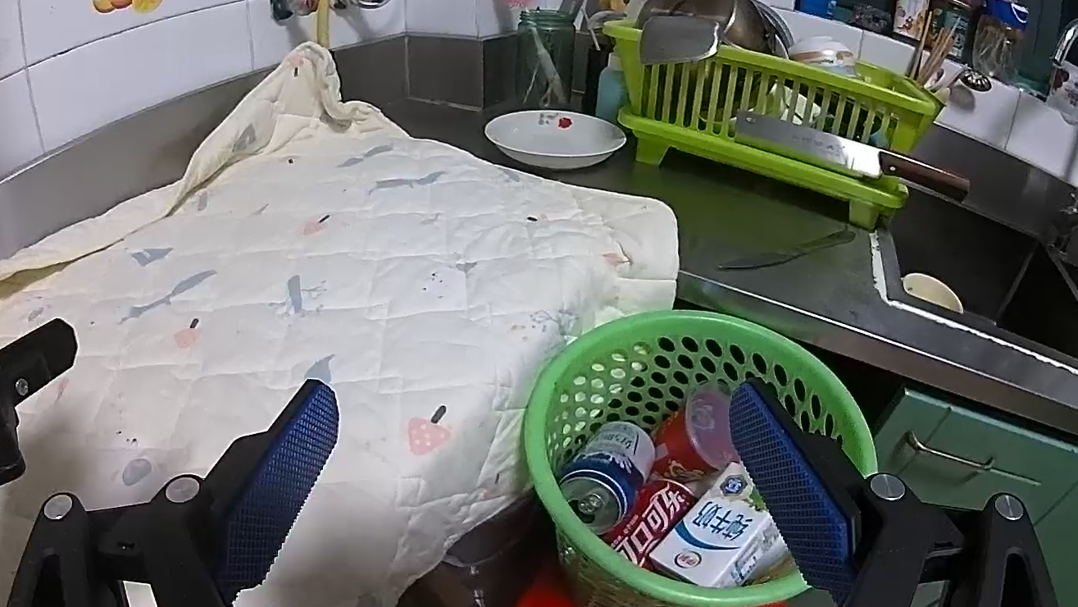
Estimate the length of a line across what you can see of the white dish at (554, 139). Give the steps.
Actual size: about 18.0 cm
Opposite edges: (488, 141), (625, 141)
Apparent size = 625 - 488 = 137 px
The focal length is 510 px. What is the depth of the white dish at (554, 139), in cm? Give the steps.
Depth = focal length * actual size / apparent size = 510 * 18.0 / 137 = 67.0 cm
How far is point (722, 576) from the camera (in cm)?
27.9
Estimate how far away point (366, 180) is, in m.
0.56
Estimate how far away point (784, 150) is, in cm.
53.4
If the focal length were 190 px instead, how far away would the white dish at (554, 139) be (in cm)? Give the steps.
Depth = focal length * actual size / apparent size = 190 * 18.0 / 137 = 25.0 cm
